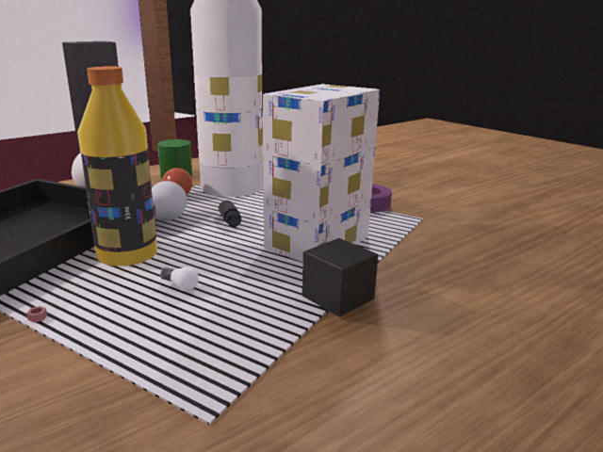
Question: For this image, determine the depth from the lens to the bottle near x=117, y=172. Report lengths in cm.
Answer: 44.3 cm

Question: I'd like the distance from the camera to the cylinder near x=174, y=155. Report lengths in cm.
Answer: 72.5 cm

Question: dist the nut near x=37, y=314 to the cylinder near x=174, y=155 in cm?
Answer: 38.3 cm

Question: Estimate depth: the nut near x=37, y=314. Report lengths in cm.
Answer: 38.3 cm

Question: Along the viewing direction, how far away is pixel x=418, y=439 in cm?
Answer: 29.4 cm

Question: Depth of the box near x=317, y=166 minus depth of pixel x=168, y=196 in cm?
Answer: -11.4 cm

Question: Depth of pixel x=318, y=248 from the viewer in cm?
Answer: 42.4 cm

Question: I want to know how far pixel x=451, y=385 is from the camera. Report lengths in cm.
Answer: 33.9 cm

